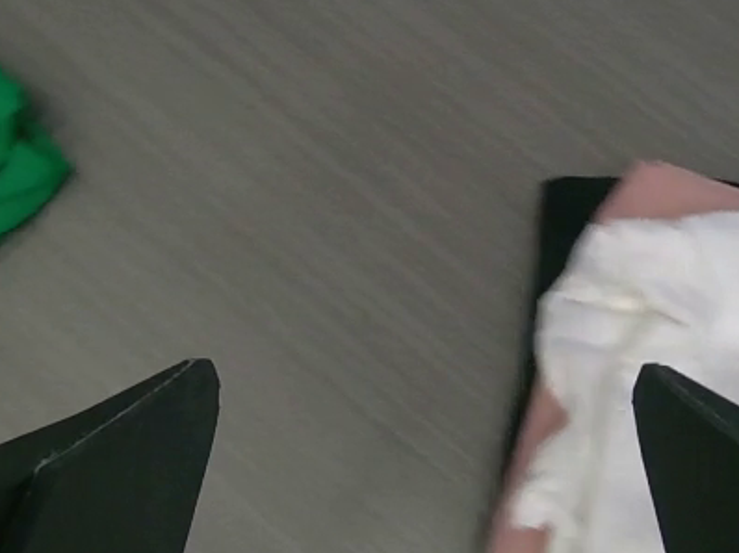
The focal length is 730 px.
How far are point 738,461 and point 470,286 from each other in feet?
1.08

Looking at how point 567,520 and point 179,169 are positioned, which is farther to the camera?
point 179,169

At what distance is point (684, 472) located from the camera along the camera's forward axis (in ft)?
0.39

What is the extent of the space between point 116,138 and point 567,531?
0.34 m

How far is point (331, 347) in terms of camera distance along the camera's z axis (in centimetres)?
41.7

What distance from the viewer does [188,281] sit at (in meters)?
0.43

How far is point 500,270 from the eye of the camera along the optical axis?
42.5 cm

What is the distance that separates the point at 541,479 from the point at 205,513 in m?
0.18

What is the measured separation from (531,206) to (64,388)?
28.7 cm

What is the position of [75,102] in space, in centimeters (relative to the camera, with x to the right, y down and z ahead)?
(-17.7, -10.5, 45.7)

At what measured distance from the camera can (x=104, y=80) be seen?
461 mm

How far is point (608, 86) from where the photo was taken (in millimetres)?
450

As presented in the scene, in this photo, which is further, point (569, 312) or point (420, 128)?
point (420, 128)

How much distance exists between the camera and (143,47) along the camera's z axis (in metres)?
0.47

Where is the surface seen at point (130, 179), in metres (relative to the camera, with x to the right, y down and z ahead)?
(-0.140, -0.057, 0.445)

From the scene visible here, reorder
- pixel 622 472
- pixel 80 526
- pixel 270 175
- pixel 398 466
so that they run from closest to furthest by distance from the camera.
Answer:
pixel 80 526 < pixel 622 472 < pixel 398 466 < pixel 270 175

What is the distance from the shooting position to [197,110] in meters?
0.45

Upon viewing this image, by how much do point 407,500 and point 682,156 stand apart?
0.873 ft

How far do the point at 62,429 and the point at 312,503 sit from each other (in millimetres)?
310

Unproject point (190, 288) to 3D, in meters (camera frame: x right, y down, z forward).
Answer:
(-0.102, 0.007, 0.428)

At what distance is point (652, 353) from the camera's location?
0.33 meters

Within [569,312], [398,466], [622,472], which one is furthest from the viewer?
[398,466]

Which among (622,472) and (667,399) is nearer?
(667,399)
